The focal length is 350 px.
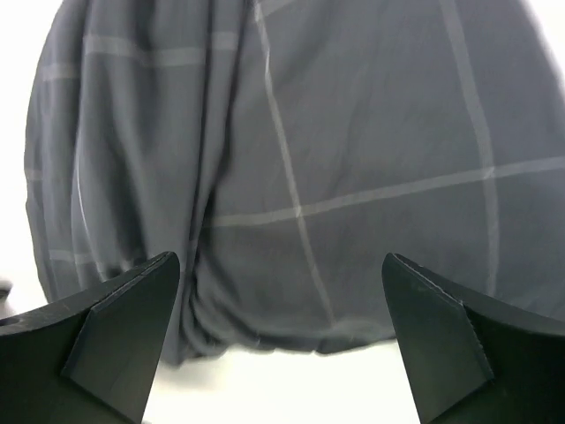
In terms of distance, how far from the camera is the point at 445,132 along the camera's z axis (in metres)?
0.19

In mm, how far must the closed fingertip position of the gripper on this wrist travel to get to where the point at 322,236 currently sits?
69

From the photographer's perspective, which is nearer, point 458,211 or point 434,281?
point 434,281

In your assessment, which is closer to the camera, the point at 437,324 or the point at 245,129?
the point at 437,324

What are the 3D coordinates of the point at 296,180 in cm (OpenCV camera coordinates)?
(0.9, -1.9, 20.9)

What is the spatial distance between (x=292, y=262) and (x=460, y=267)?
0.10 meters

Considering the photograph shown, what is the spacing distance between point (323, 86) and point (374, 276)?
0.377 feet

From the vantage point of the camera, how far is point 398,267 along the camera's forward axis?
0.414 feet

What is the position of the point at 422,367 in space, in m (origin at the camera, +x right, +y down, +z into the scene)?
(0.043, 0.047, 0.106)

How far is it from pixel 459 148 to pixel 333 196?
2.87 inches

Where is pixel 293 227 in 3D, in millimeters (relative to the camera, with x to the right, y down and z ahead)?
(7, 9, 215)

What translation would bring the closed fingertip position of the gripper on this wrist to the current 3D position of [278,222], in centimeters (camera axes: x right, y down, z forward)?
(0.1, -1.3, 6.7)

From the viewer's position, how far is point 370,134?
19.7cm

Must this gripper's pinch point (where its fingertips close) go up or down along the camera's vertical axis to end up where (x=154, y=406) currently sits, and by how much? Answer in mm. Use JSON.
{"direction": "down", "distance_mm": 179}

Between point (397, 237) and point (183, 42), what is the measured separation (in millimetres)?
167

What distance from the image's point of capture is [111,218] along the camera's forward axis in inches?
8.15

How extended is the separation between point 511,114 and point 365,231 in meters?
0.10

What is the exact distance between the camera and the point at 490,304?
8.8 centimetres

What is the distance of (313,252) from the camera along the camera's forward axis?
0.21 meters

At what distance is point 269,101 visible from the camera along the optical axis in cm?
20.3

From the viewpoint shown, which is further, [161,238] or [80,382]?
[161,238]

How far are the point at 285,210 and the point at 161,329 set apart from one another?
0.11 meters

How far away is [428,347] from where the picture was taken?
0.10 m

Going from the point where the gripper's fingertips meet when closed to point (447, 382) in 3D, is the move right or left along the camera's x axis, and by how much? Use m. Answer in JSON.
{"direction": "right", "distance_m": 0.046}

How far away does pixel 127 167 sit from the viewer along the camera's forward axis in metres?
0.21
